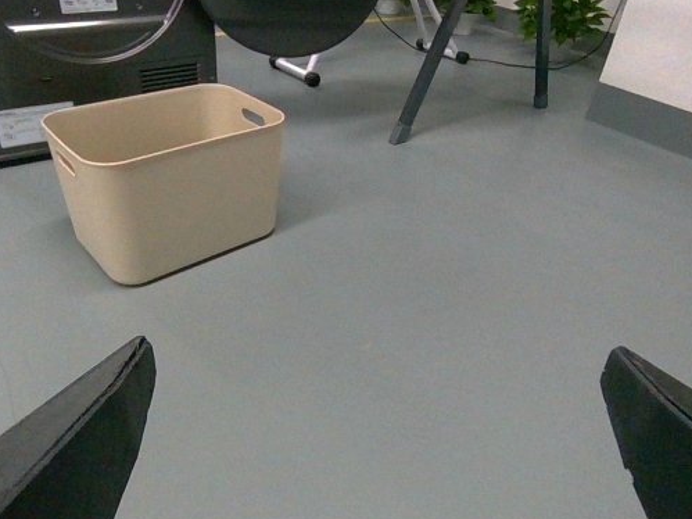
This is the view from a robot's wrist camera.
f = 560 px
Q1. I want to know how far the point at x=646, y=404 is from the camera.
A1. 8.9 centimeters

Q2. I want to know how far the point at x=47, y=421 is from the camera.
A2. 7.3 centimeters

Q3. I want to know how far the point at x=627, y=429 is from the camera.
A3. 9.2 centimeters

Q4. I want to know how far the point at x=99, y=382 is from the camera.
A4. 8.2 centimeters

